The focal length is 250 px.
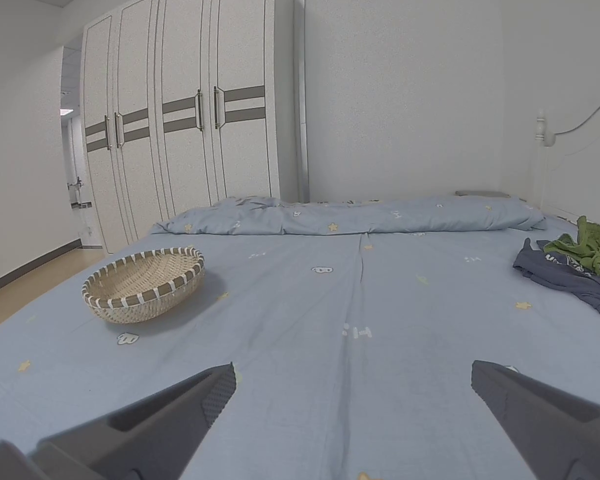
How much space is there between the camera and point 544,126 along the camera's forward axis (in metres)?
0.940

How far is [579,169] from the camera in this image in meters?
0.715

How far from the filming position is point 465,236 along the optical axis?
760 mm

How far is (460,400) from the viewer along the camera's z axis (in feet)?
0.758

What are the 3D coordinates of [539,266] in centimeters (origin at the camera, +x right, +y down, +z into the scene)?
(54.7, 6.4, 42.2)

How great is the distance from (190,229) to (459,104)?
191.7 cm

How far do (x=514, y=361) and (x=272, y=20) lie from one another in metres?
1.714

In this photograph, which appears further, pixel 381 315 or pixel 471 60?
pixel 471 60

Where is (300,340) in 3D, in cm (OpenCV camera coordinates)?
(-0.2, 15.7, 38.7)

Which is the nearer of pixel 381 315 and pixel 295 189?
pixel 381 315

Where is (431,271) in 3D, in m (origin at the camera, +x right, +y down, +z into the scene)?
(0.311, 0.077, 0.551)

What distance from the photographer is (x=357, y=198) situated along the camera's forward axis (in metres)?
1.870

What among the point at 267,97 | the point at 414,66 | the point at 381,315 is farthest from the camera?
the point at 414,66

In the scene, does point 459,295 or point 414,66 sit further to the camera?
point 414,66

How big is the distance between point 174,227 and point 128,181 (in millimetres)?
958

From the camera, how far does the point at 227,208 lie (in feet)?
3.756

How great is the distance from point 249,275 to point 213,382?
1.788 feet

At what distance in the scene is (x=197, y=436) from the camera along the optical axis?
73mm

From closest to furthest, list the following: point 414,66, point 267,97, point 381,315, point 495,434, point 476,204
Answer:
point 495,434 < point 381,315 < point 476,204 < point 267,97 < point 414,66

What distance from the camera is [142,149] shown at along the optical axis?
1.544 metres

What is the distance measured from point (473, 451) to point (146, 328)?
0.529 metres

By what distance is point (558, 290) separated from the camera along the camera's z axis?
37.3cm

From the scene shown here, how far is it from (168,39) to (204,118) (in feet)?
2.002
